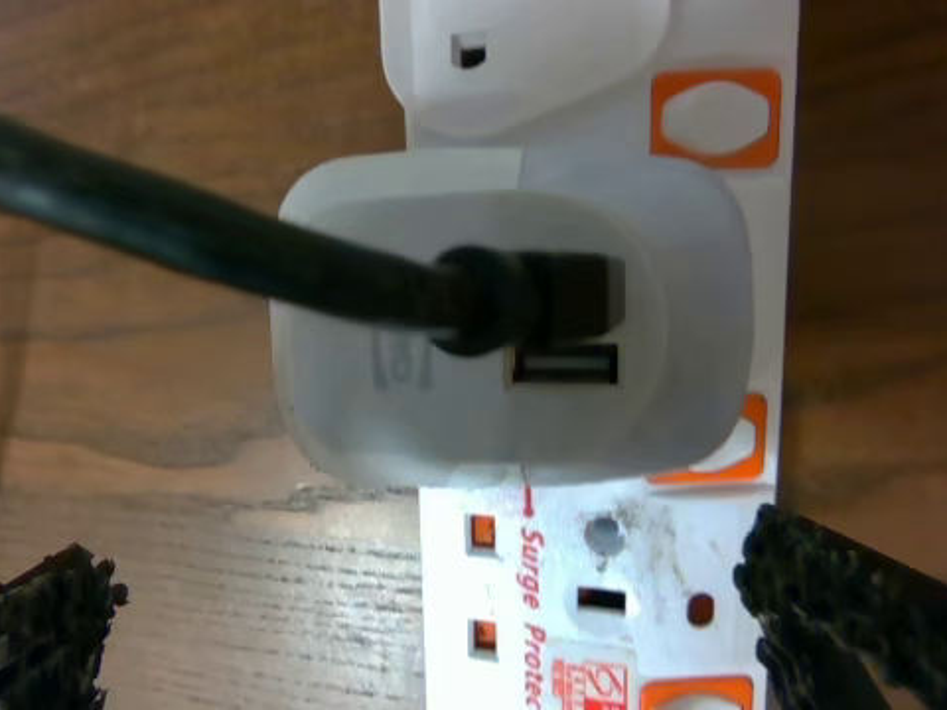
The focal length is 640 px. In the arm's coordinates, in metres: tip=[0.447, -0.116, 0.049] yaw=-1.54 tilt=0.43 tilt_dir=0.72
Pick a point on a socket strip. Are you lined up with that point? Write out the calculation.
Socket strip: pixel (586, 618)
Spot straight below the gripper: (446, 512)
Offset right in the image ≈ 0.027 m
Offset up in the image ≈ -0.018 m
Image right, in the arm's axes = (cos(yaw), sin(yaw)) = (cos(-1.54), sin(-1.54)) = (0.031, -1.000)
Image up, in the arm's axes = (-sin(yaw), cos(yaw)) = (1.000, 0.031)
Move = offset right × image right + offset up × image up = 0.027 × (0.031, -1.000) + (-0.018) × (1.000, 0.031) = (-0.017, -0.028) m
New position = tip + move = (0.447, -0.116) + (-0.017, -0.028) = (0.430, -0.144) m
Distance to move = √((-0.017)² + (-0.028)²) = 0.033 m
Lined up (within 0.02 m)? 0.033 ≥ 0.02, so no
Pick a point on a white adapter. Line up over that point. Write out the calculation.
White adapter: pixel (407, 415)
Spot straight below the gripper: (446, 512)
Offset right in the image ≈ 0.002 m
Offset up in the image ≈ 0.026 m
Image right, in the arm's axes = (cos(yaw), sin(yaw)) = (cos(-1.54), sin(-1.54)) = (0.031, -1.000)
Image up, in the arm's axes = (-sin(yaw), cos(yaw)) = (1.000, 0.031)
Move = offset right × image right + offset up × image up = 0.002 × (0.031, -1.000) + 0.026 × (1.000, 0.031) = (0.026, -0.001) m
New position = tip + move = (0.447, -0.116) + (0.026, -0.001) = (0.473, -0.117) m
Distance to move = √(0.026² + (-0.001)²) = 0.026 m
Lined up already (within 0.02 m)? 0.026 ≥ 0.02, so no
